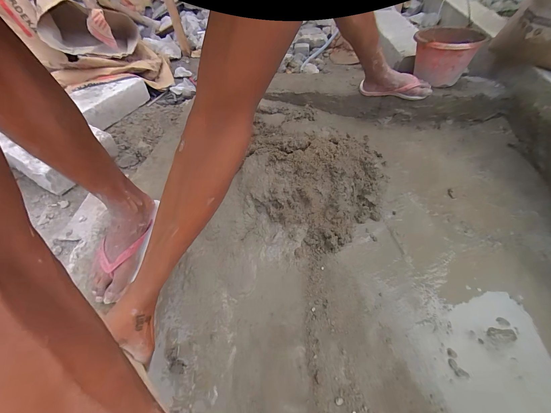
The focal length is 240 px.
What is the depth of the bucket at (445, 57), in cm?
93.0
